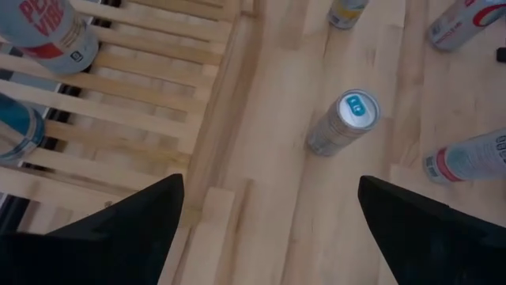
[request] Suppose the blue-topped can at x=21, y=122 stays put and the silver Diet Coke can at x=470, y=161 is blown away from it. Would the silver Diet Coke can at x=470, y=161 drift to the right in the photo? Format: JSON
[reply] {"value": "yes"}
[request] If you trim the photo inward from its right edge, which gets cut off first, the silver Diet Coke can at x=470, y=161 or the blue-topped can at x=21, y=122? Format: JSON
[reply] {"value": "the silver Diet Coke can"}
